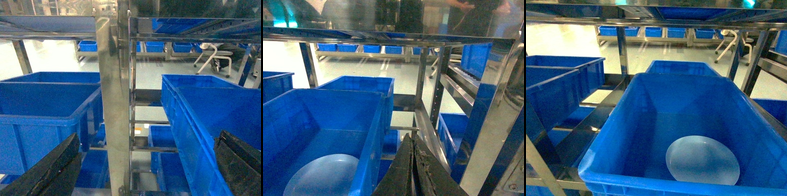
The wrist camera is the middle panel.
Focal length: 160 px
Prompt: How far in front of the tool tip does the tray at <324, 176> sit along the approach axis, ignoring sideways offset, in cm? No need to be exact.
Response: 19 centimeters

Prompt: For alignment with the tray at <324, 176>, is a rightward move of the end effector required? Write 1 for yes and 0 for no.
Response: 0

